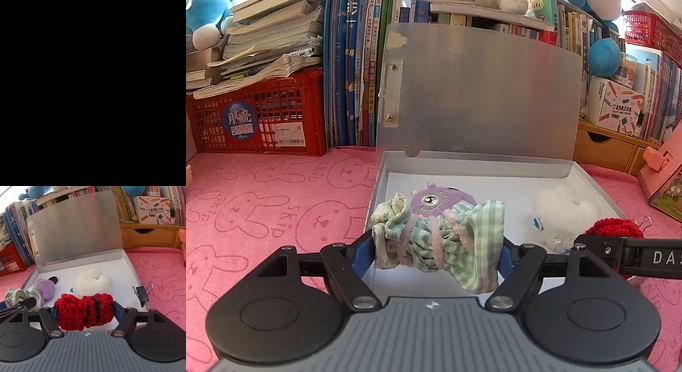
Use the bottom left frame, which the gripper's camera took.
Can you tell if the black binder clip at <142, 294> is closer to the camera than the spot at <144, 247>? Yes
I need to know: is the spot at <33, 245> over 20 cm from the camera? Yes
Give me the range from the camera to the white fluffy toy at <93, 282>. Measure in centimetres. Close to 20.5 cm.
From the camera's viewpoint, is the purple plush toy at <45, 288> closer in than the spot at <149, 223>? Yes
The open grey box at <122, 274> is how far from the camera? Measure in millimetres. I'd estimate 259 mm.
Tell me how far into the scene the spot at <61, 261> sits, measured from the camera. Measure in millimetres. Close to 320 mm.
